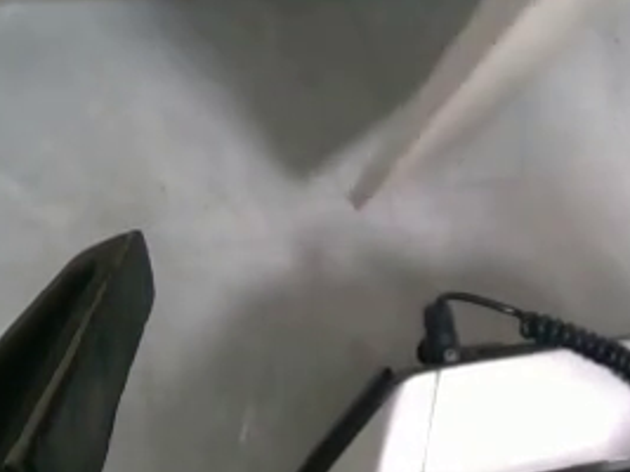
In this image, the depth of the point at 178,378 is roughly 76.3 cm.
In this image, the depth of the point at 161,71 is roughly 81.0 cm.
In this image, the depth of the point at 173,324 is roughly 77.2 cm.
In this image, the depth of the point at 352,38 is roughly 84.0 cm.
